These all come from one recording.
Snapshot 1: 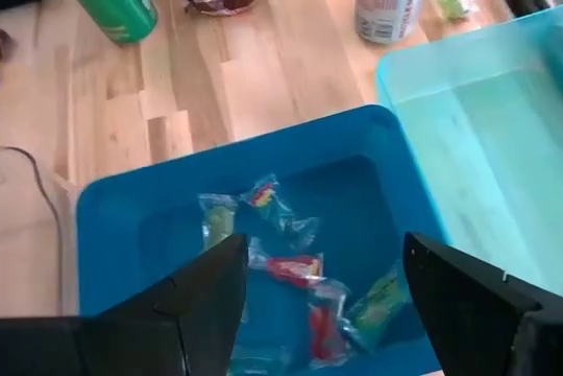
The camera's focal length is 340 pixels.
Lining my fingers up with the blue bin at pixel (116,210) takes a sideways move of 6.6 in to the left.
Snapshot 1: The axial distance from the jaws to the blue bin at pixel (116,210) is 6.6 in.
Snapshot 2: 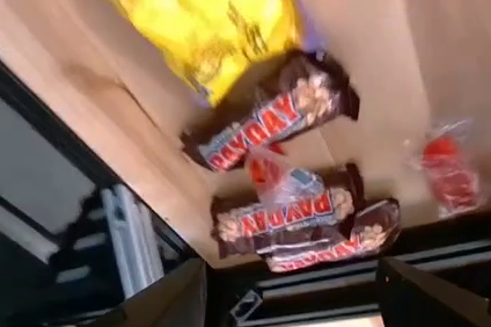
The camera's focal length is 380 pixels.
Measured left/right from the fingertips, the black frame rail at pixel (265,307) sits 0.3 in to the left.
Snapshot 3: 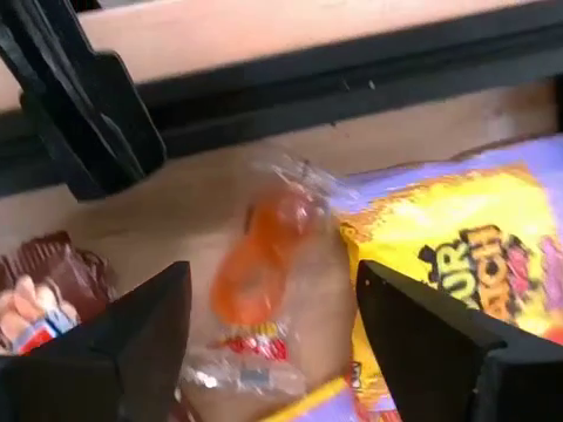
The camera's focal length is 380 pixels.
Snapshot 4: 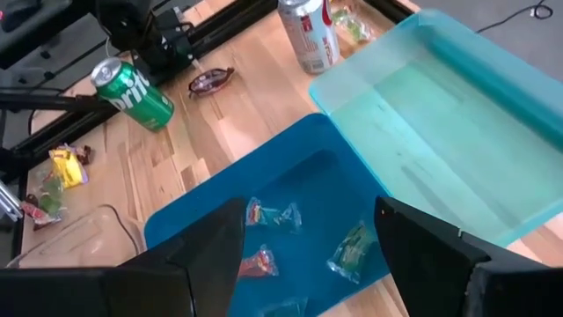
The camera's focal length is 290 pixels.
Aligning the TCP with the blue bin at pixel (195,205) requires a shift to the left.
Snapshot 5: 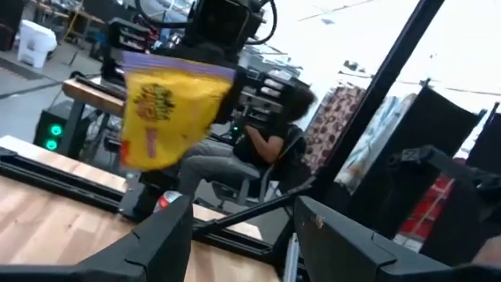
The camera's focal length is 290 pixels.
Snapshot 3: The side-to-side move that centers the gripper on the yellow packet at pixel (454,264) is 2.1 in to the right.
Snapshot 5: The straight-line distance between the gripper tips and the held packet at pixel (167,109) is 4.2 in.
